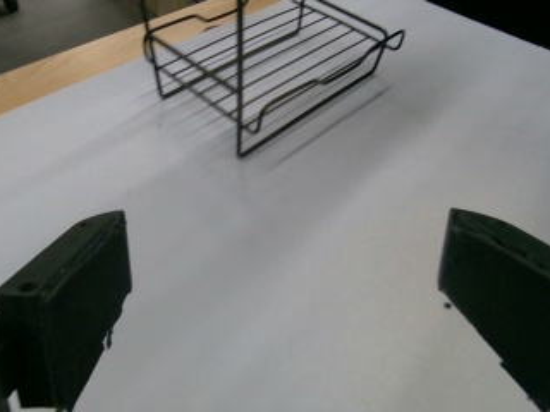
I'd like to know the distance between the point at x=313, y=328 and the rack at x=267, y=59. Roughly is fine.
11 inches.
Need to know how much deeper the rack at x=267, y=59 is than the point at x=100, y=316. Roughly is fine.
13 inches.
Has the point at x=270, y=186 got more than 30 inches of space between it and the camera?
No.
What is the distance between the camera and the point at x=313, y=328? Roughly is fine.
9 inches.
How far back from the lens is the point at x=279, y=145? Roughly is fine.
13 inches.
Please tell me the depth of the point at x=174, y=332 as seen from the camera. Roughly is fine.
8 inches.
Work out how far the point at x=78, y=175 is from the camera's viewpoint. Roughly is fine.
11 inches.
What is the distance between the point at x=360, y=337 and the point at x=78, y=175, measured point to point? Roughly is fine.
9 inches.
